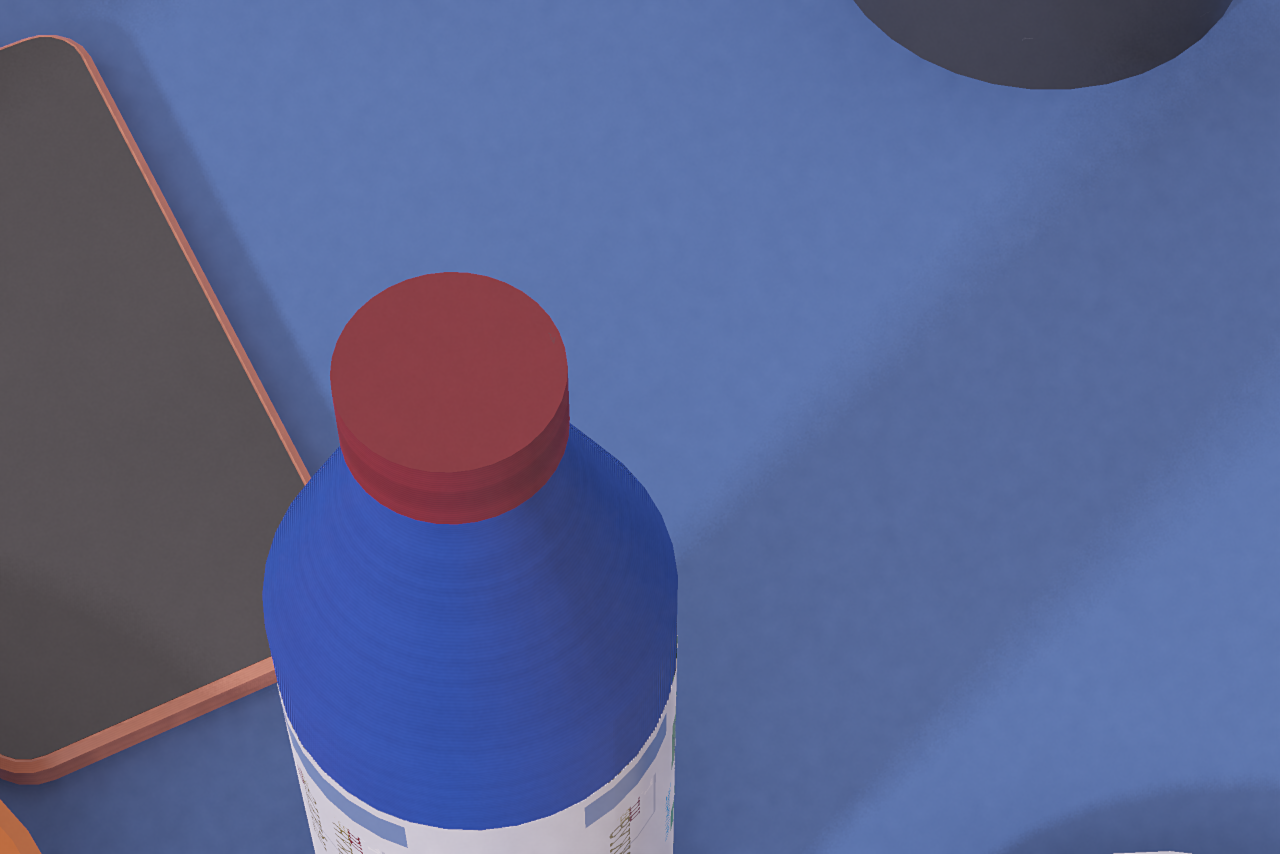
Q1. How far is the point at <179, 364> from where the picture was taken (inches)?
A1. 23.6in.

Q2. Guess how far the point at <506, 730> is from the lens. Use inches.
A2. 16.4in.

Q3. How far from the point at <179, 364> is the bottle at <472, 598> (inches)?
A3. 8.3in.

